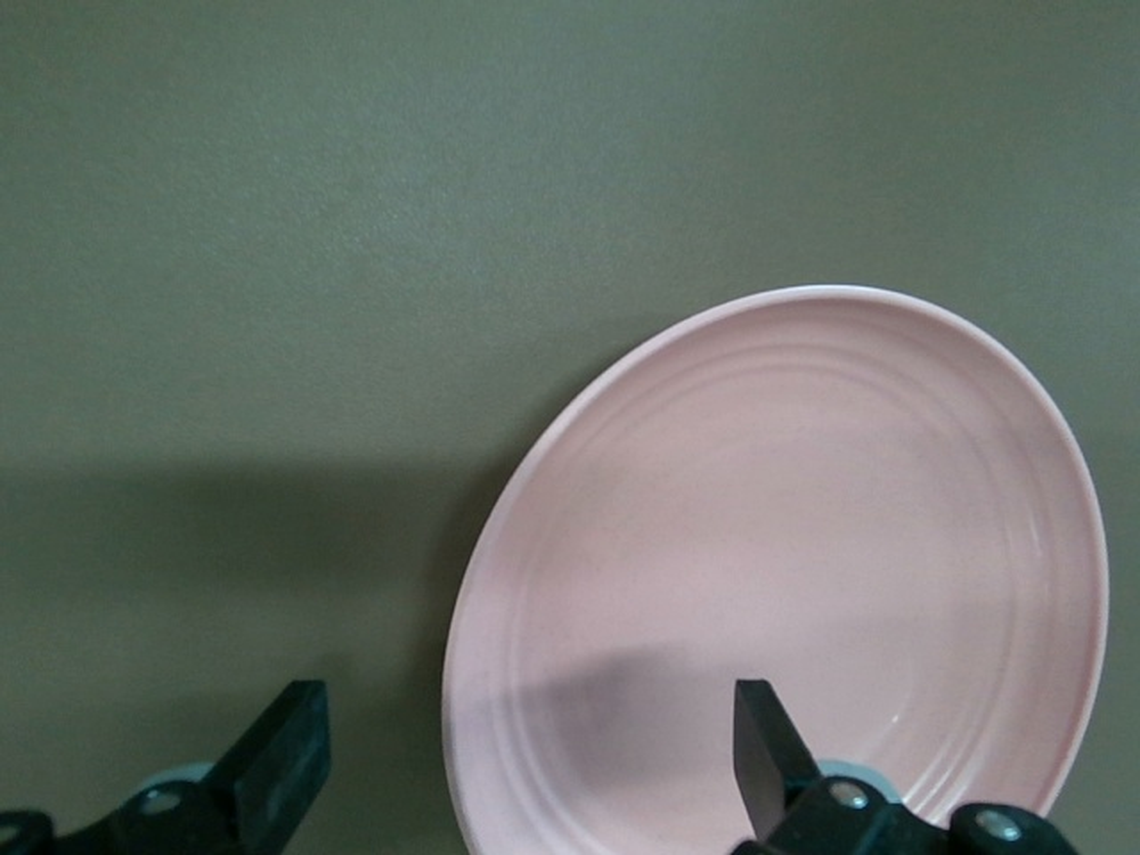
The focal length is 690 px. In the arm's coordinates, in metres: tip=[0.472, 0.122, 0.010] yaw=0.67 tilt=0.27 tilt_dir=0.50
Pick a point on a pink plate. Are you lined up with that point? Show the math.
Pink plate: pixel (822, 494)
Where the gripper would land: (521, 670)
Gap right in the image ~ 0.092 m
Gap up in the image ~ 0.038 m
Image right, in the arm's axes = (cos(yaw), sin(yaw)) = (cos(0.67), sin(0.67)) = (0.784, 0.621)
Image up, in the arm's axes = (-sin(yaw), cos(yaw)) = (-0.621, 0.784)
Move = gap right * image right + gap up * image up = 0.092 * (0.784, 0.621) + 0.038 * (-0.621, 0.784) = (0.049, 0.087) m
New position = tip + move = (0.472, 0.122) + (0.049, 0.087) = (0.521, 0.209) m
Length of the move = sqrt(0.049**2 + 0.087**2) = 0.100 m
Lined up (within 0.02 m)? 0.100 >= 0.02, so no
